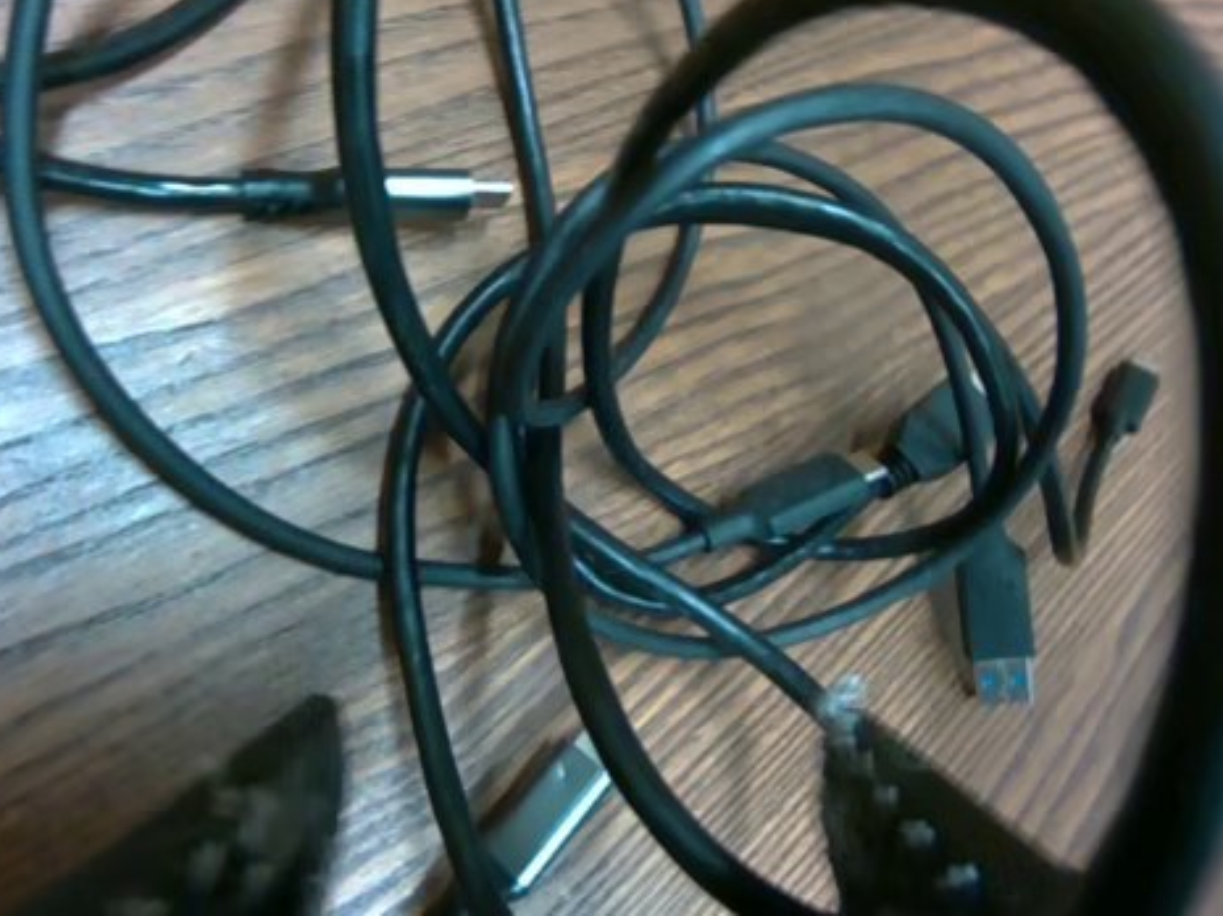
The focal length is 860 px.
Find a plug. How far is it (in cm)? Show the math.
Location: (982, 604)
Edges: (941, 623), (1030, 614)
Span in the image = sqrt((1030 - 941)^2 + (623 - 614)^2) = 89 px
True span: about 2.0 cm
Depth = focal length * true span / span in the image = 860 * 2.0 / 89 = 19.3 cm
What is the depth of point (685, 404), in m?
0.17
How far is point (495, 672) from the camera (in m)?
0.14
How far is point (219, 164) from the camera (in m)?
0.14
